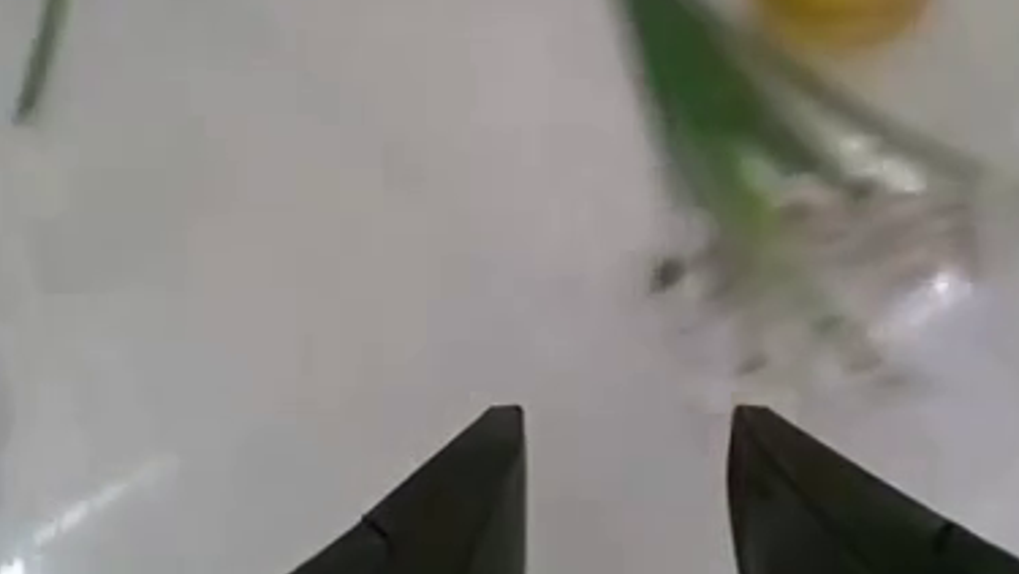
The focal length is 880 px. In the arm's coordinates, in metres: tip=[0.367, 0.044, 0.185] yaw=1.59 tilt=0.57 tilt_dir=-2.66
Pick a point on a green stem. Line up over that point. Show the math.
Green stem: at (31, 88)
Going straight down, the gripper lands at: (737, 437)
Offset right in the image ~ -0.287 m
Offset up in the image ~ 0.144 m
Image right, in the arm's axes = (cos(yaw), sin(yaw)) = (cos(1.59), sin(1.59)) = (-0.019, 1.000)
Image up, in the arm's axes = (-sin(yaw), cos(yaw)) = (-1.000, -0.019)
Move = offset right * image right + offset up * image up = -0.287 * (-0.019, 1.000) + 0.144 * (-1.000, -0.019) = (-0.139, -0.290) m
New position = tip + move = (0.367, 0.044) + (-0.139, -0.290) = (0.228, -0.246) m
Length of the move = sqrt((-0.139)**2 + (-0.290)**2) = 0.322 m
Lined up before moving (within 0.02 m)? 0.322 >= 0.02, so no
